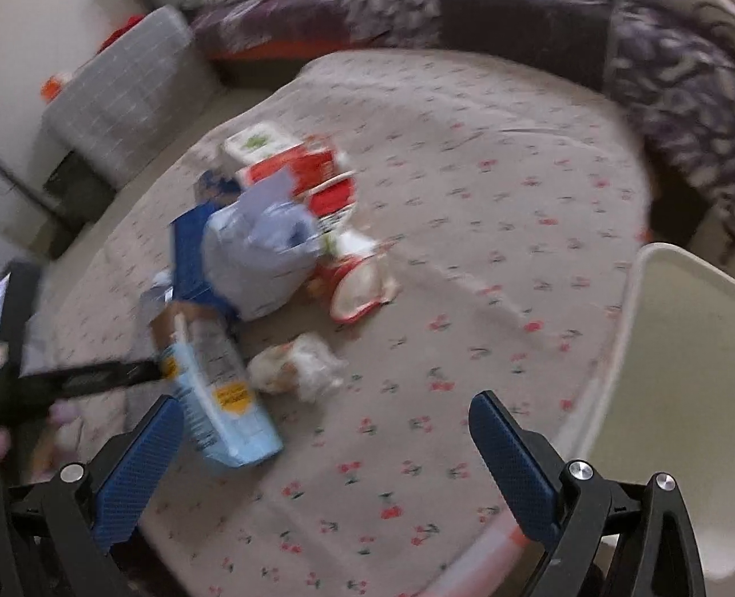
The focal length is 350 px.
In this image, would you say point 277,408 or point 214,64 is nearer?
point 277,408

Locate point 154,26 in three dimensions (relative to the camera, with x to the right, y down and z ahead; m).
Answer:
(-0.772, -1.061, 0.854)

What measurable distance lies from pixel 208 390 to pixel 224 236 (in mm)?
101

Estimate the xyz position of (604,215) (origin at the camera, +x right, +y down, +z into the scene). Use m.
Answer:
(0.196, -0.067, 0.235)

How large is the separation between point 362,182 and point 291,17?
25.55 inches

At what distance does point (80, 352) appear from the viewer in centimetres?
35.0

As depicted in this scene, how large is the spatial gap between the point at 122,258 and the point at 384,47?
58.3cm

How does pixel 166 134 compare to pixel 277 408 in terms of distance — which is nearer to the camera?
pixel 277 408

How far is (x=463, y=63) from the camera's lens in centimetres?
38.2

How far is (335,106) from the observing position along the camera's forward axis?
0.405 meters

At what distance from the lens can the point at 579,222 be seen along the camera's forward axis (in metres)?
0.240

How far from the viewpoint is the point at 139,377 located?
18.4cm

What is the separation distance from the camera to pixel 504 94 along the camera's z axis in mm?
330

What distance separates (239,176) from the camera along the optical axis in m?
0.270

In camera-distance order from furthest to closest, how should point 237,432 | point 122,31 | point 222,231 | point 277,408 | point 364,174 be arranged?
point 122,31, point 364,174, point 277,408, point 222,231, point 237,432

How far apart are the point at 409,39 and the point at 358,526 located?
0.668 metres

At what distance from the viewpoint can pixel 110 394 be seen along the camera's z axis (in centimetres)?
29.9

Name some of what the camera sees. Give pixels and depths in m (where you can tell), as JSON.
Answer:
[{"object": "pale bag", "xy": [259, 259], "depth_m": 0.204}, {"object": "crumpled wrapper", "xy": [300, 365], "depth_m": 0.220}, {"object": "grey box", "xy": [122, 88], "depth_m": 0.915}, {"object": "white chair", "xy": [700, 379]}, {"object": "drink carton", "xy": [219, 385], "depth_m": 0.206}]
